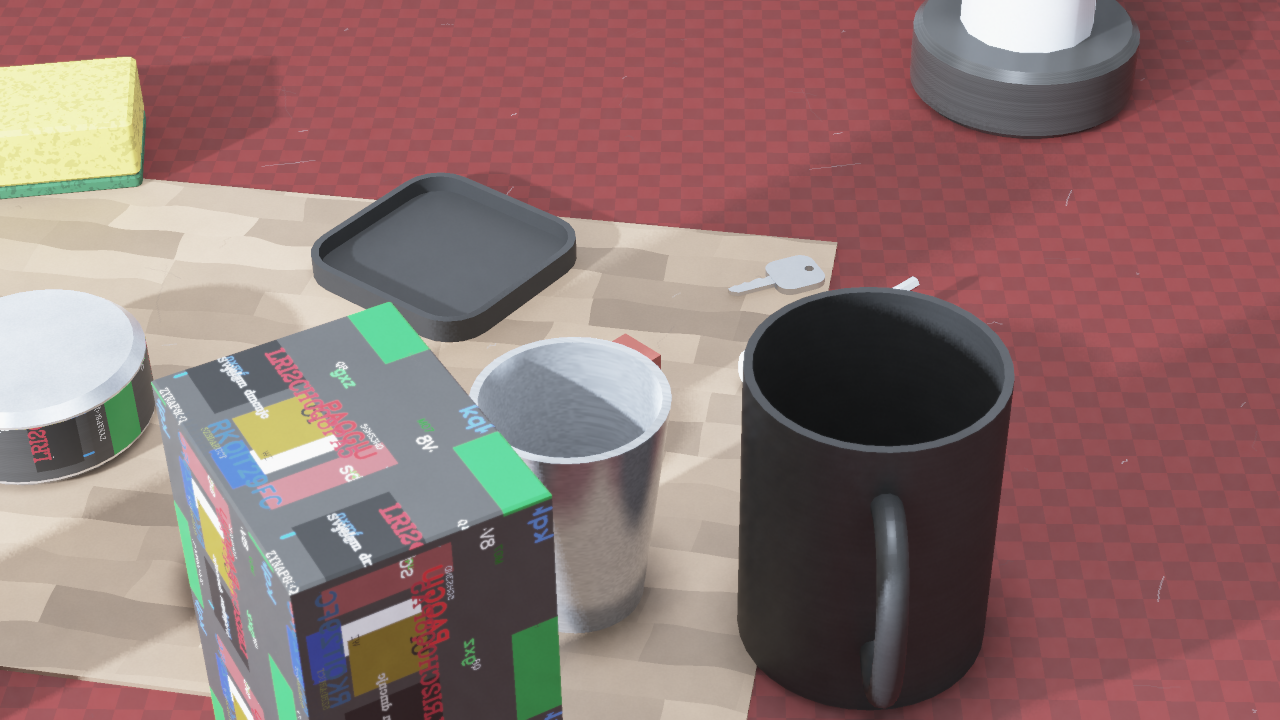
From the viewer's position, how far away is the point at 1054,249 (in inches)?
36.37

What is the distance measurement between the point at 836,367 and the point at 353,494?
0.765ft

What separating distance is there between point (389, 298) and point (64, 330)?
0.430 ft

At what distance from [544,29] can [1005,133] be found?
0.24m

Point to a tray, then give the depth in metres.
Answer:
[445,255], 0.917 metres

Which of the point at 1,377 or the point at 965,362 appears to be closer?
the point at 965,362

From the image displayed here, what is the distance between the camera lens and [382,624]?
21.04 inches

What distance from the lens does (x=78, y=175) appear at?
3.145 ft

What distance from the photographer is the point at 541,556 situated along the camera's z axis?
0.55m

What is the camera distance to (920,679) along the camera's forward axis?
706mm

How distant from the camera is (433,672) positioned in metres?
0.55

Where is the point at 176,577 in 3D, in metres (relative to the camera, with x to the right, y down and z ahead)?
(-0.165, 0.077, 0.765)

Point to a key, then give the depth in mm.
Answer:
(785,277), 901 mm

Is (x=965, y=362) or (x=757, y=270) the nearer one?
(x=965, y=362)

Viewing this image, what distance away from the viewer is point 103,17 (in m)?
1.10

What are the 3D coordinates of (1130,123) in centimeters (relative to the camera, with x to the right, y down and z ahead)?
(22.9, -11.0, 100.5)

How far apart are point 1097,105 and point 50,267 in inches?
18.63

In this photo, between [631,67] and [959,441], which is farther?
[631,67]

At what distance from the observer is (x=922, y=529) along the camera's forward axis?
664 mm
